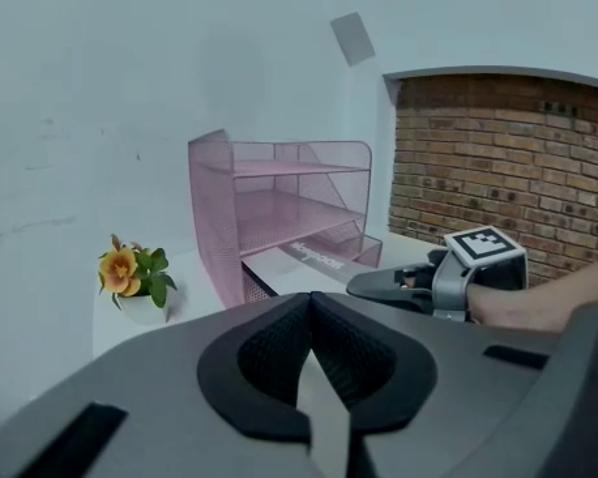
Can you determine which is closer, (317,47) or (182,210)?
(182,210)

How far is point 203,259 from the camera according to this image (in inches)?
17.18

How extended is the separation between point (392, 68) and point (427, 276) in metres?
0.893

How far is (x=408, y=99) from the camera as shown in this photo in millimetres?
706

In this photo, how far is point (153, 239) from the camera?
1.389ft

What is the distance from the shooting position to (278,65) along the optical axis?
466 mm

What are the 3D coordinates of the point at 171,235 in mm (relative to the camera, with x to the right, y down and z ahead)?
(-318, 1, 452)

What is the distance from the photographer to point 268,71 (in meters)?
0.454

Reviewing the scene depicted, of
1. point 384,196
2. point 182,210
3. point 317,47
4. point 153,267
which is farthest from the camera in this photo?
point 384,196

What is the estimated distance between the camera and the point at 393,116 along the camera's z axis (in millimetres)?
775

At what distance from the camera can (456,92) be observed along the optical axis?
0.551 meters

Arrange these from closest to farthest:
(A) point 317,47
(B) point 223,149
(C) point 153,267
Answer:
(B) point 223,149 < (C) point 153,267 < (A) point 317,47

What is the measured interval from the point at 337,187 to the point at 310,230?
0.481ft

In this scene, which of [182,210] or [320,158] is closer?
[320,158]

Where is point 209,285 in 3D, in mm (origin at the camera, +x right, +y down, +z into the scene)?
(-180, 98, 387)

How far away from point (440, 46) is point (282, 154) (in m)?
0.771

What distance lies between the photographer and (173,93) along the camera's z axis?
0.331 m

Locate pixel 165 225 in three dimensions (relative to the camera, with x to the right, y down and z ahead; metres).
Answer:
(-0.326, -0.023, 0.433)

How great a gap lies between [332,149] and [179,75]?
1.317ft

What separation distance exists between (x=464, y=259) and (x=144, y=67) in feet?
2.064

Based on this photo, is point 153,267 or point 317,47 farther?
point 317,47

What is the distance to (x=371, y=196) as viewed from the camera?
0.820 metres

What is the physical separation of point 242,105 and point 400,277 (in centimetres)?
54.6
